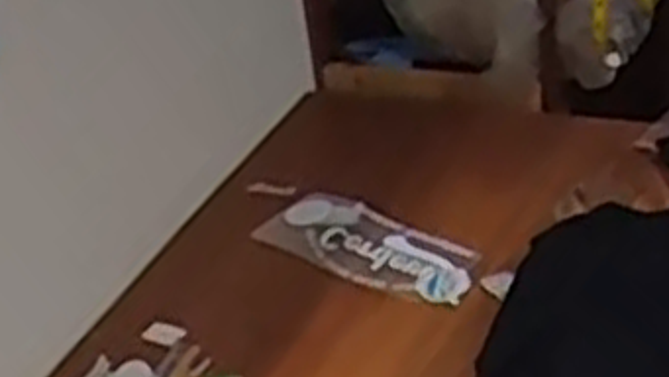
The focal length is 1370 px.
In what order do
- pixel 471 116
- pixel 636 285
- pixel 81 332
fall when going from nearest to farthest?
pixel 636 285 < pixel 81 332 < pixel 471 116

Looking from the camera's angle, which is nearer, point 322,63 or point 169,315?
point 169,315

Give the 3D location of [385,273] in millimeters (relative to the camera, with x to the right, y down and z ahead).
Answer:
(53, 89, 1423)

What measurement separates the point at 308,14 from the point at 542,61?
1.071ft

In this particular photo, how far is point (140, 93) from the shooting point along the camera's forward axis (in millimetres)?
1913

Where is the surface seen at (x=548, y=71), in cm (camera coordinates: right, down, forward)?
(25.8, -14.1, 166.1)

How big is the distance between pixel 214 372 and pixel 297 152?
0.386 m

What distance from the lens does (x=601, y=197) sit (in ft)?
4.878

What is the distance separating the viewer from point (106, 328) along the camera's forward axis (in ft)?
4.521

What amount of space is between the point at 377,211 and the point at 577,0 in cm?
35.3

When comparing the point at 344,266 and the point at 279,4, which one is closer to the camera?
the point at 344,266

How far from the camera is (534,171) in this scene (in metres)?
1.516

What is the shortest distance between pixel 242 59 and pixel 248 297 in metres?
0.534

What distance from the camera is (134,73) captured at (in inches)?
74.78

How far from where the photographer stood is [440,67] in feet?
5.708

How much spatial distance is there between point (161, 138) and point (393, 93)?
1.286ft

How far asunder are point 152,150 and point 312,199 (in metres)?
0.474

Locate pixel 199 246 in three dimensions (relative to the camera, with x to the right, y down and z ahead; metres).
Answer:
(-0.146, 0.062, 1.482)

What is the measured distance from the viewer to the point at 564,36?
1.635m

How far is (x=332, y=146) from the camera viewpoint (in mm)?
1612

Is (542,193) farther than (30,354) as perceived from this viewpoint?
Yes

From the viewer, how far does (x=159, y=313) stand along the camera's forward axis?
1.388 m

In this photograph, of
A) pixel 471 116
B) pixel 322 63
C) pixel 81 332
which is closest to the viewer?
pixel 81 332
